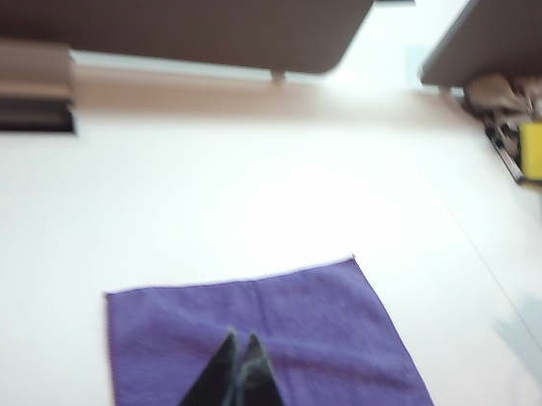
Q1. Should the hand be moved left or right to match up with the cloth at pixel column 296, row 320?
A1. right

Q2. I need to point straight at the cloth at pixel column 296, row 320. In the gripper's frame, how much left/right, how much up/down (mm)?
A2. 19 right, 276 down

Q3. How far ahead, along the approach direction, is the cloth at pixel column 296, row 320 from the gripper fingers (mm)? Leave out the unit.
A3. 263

